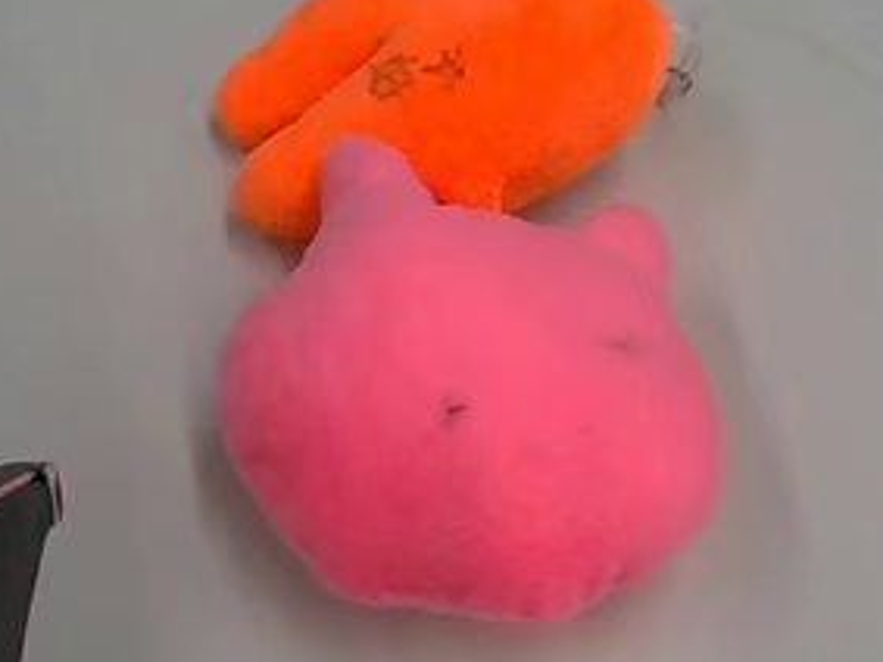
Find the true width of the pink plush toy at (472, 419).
84mm.

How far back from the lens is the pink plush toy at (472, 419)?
190mm.

